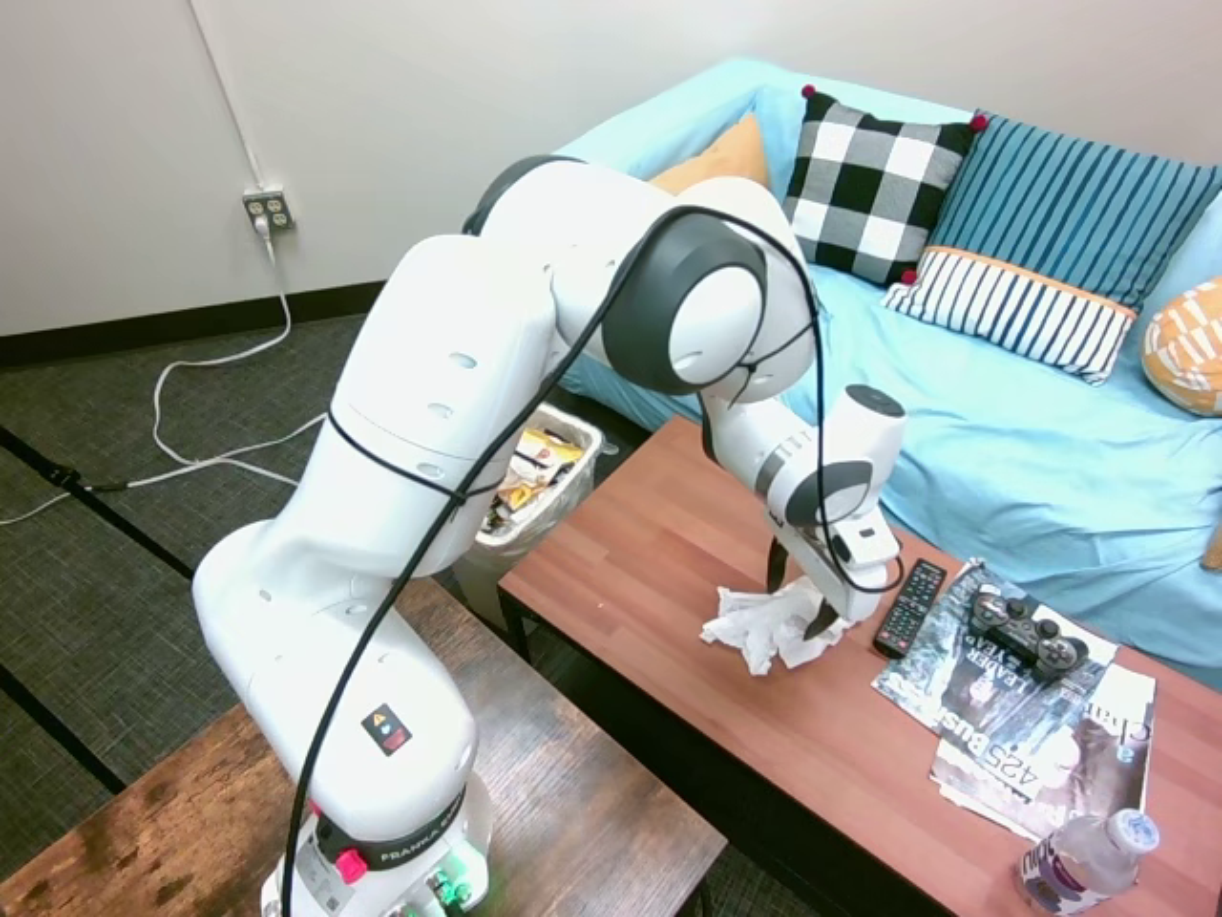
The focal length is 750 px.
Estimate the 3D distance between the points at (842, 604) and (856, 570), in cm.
5.7
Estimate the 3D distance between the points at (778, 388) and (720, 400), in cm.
16.8
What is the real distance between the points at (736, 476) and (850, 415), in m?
0.135
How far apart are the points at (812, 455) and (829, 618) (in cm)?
27.5
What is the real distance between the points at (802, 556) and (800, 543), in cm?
1.7
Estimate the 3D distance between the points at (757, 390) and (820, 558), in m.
0.378
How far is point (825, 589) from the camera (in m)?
0.892
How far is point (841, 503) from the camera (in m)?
0.760
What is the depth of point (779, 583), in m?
1.014
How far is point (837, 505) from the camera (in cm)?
75.9
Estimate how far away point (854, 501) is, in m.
0.771
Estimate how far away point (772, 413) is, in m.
0.795
